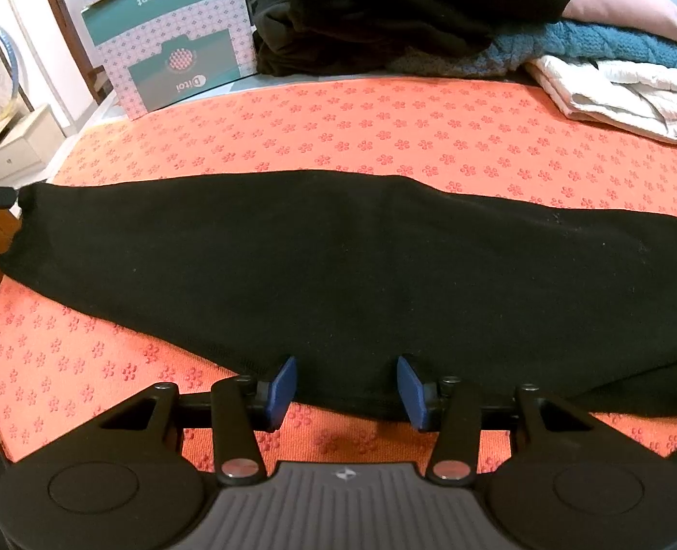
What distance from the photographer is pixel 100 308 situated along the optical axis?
199mm

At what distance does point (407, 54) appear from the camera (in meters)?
0.301

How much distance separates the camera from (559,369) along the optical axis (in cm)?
15.0

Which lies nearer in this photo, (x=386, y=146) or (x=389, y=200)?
(x=389, y=200)

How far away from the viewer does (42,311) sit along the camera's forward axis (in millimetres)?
206

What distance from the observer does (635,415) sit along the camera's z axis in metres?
0.136

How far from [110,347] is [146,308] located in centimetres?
3.6

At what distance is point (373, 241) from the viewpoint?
0.197 metres

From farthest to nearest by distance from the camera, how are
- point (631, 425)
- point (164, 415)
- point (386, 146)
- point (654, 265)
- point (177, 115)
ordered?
point (177, 115) → point (386, 146) → point (654, 265) → point (631, 425) → point (164, 415)

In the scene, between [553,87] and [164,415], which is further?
[553,87]

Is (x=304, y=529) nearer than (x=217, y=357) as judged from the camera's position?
Yes

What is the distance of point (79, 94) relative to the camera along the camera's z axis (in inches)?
77.65

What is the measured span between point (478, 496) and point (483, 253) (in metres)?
0.160

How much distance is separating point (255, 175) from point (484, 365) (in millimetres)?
183

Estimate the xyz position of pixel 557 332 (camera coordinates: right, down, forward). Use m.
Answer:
(0.111, 0.029, 0.158)

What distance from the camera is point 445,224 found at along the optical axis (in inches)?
7.86

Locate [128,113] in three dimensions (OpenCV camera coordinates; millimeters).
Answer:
(-233, -180, 324)

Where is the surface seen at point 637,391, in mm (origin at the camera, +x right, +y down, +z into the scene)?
(160, 62, 137)

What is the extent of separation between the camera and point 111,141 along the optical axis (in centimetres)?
31.4

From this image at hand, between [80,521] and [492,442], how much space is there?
0.510ft

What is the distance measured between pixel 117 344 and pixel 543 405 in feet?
0.712

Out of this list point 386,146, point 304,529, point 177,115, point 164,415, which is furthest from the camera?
point 177,115

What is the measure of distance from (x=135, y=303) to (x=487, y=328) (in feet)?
0.655
